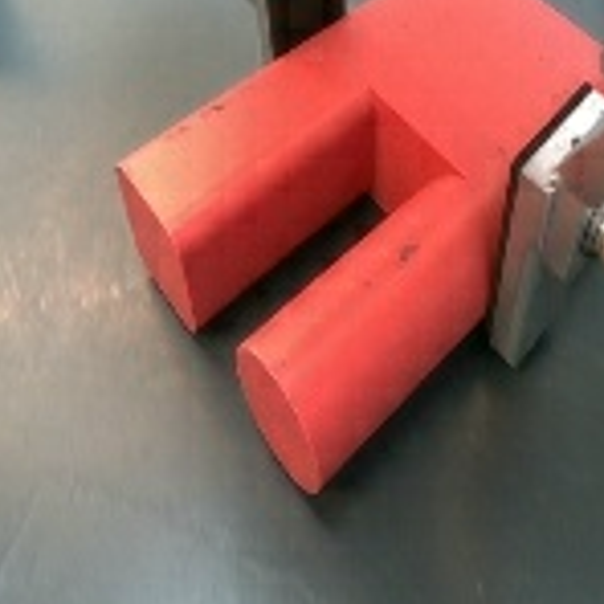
distance camera to the surface at (524, 275) ... 123 millimetres
the surface at (348, 487) z-depth ... 122 millimetres
3D distance between the surface at (324, 83) and the surface at (71, 389) ... 76 millimetres
depth reading for the surface at (479, 332) ... 137 millimetres
distance camera to the surface at (324, 83) ... 152 millimetres
the surface at (295, 434) depth ... 118 millimetres
Euclidean the surface at (295, 434)–the surface at (348, 487) ... 14 millimetres
